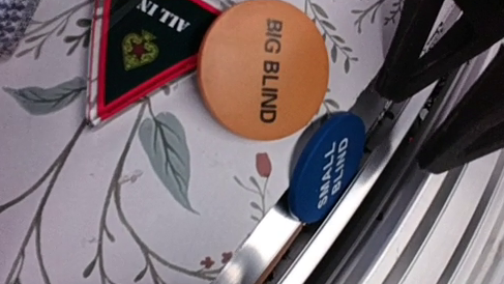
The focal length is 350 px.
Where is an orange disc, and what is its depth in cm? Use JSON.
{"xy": [264, 68], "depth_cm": 11.3}
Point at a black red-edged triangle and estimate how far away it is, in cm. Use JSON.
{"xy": [138, 37], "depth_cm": 10.3}
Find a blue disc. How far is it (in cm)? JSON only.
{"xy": [328, 168], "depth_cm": 13.5}
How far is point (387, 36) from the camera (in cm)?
14.9
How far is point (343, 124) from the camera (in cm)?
13.3
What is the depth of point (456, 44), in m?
0.144
